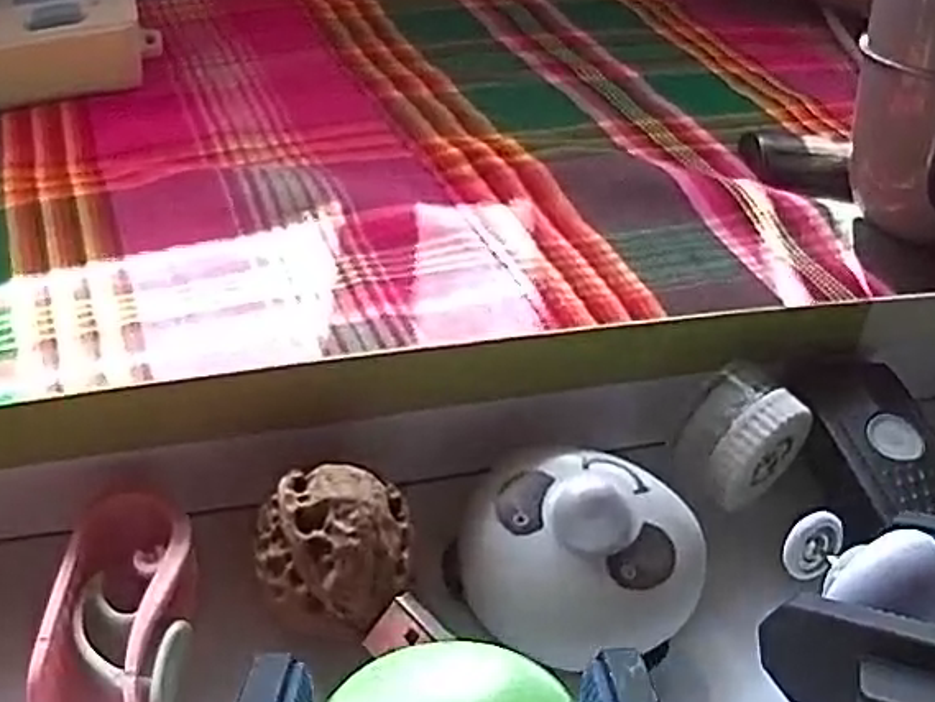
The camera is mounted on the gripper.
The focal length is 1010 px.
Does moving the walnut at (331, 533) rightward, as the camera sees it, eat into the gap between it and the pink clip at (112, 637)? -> no
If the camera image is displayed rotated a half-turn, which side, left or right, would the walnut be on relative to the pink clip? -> left
